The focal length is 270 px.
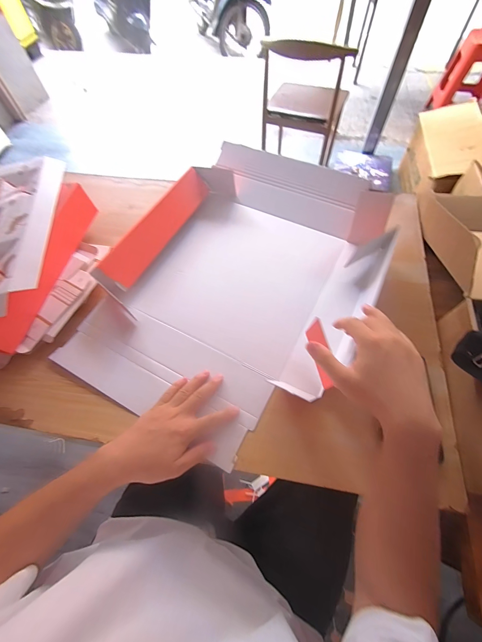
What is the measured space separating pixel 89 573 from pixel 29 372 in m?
0.320

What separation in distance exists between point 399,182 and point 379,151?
0.360 m

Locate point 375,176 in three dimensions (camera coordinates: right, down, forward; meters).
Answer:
(0.834, -0.898, 1.681)

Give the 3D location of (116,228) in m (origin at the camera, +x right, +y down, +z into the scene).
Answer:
(-0.285, -0.211, 0.622)

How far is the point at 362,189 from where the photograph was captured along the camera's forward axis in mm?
498

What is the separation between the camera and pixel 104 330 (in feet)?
1.600

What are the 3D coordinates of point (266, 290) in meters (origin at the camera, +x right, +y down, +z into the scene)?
(0.050, -0.059, 0.530)

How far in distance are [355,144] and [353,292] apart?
2065mm

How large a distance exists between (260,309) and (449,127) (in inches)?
68.06

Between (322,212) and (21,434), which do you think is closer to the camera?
(322,212)

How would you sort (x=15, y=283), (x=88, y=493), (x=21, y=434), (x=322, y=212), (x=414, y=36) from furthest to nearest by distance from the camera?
(x=414, y=36) → (x=21, y=434) → (x=322, y=212) → (x=15, y=283) → (x=88, y=493)

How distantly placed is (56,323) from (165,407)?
0.844 feet

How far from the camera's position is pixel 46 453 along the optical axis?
43.24 inches

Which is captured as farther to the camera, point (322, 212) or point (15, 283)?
point (322, 212)

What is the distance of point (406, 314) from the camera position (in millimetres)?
448

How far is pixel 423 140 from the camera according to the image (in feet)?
4.764

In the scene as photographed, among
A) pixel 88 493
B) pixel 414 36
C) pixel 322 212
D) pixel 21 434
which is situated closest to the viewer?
pixel 88 493

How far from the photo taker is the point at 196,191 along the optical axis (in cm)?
59.9

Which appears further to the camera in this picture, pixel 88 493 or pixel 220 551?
pixel 220 551

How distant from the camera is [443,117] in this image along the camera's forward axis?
1.497 m

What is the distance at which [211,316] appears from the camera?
1.702 feet

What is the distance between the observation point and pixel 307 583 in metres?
0.451

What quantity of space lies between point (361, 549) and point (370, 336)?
258 millimetres
